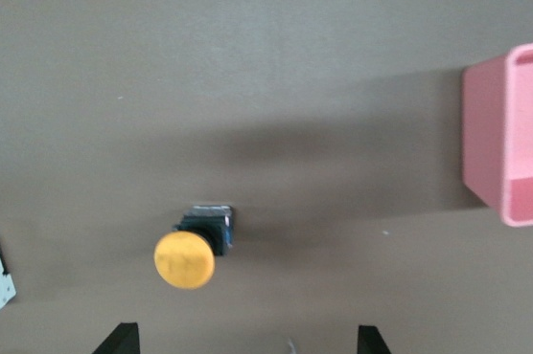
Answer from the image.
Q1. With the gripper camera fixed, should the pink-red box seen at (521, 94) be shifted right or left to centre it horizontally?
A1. left

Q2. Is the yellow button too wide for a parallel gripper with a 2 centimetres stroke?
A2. yep

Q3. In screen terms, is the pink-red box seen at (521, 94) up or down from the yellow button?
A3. up

